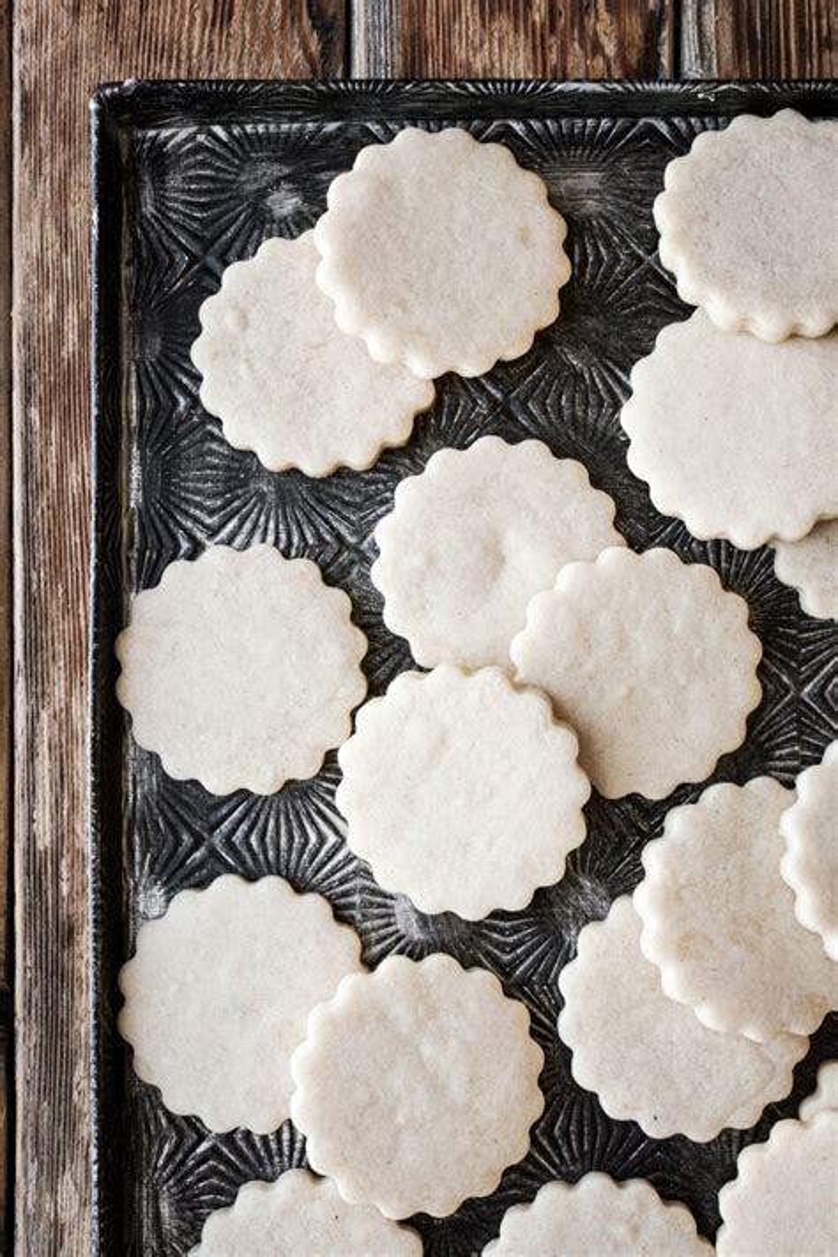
I'm curious how wide the cookie dough cutout at (416, 1084) is. [meters]
0.068 m.
what depth is the cookie dough cutout at (416, 1084) at
[meters]
0.562 m.
